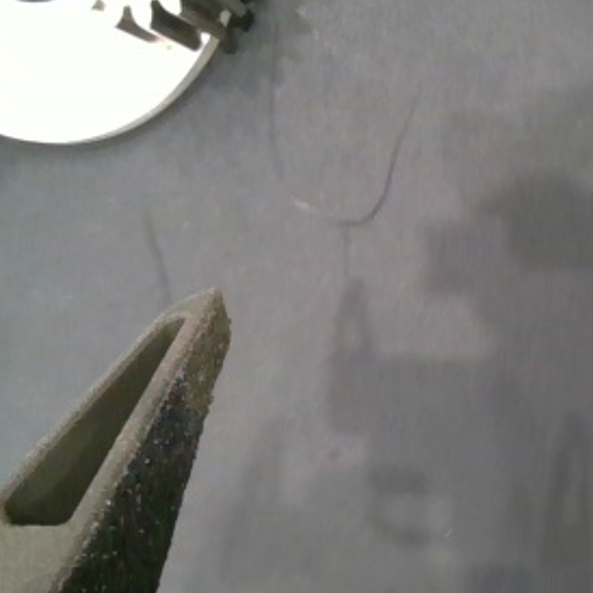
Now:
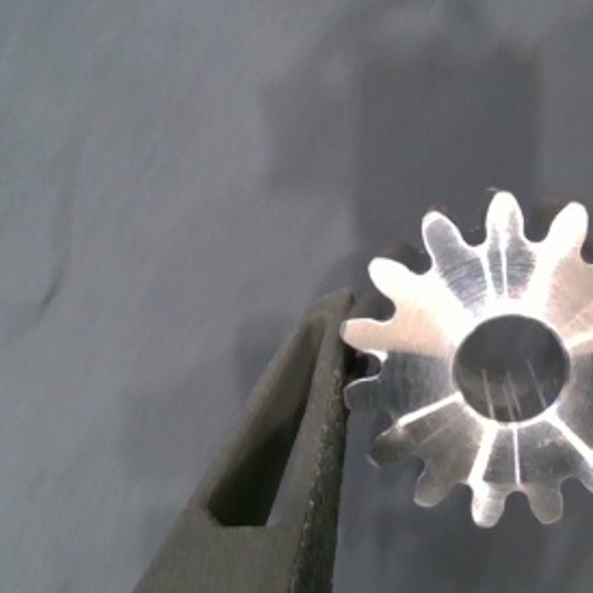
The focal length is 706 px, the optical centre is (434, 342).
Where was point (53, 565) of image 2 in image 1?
[332, 430]
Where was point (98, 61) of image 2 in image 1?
[439, 47]
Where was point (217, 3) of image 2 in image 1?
[527, 10]
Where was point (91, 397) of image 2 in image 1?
[389, 292]
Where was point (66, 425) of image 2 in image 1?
[365, 313]
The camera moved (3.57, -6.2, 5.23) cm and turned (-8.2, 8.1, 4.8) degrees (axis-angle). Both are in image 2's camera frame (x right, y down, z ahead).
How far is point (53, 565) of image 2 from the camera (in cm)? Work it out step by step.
In image 1: (332, 430)
Lens distortion: small
With the camera's turn undone = (332, 430) rotated by (8.2, -8.1, -4.8) degrees = (232, 342)
Parallax in y = 342 - 565 = -223 px
Pixels from centre = 342 - 342 = 0 px
Depth = (focal length * move down - pixels from centre * move ahead) / parallax = (706 * (-6.2) - 0 * 5.23) / (-223) = (-4377.2 - 0) / (-223) = -4377.2 / (-223) = 19.6 cm
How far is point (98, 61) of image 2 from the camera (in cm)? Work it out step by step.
In image 1: (439, 47)
Lens distortion: small
With the camera's turn undone = (439, 47) rotated by (8.2, -8.1, -4.8) degrees = (304, -80)
Parallax in x = 304 - 98 = 206 px
Pixels from centre = 304 - 434 = -130 px
Depth = (focal length * move right - pixels from centre * move ahead) / parallax = (706 * 3.57 - (-130) * 5.23) / 206 = (2520.42 - (-679.9)) / 206 = 3200.32 / 206 = 15.5 cm
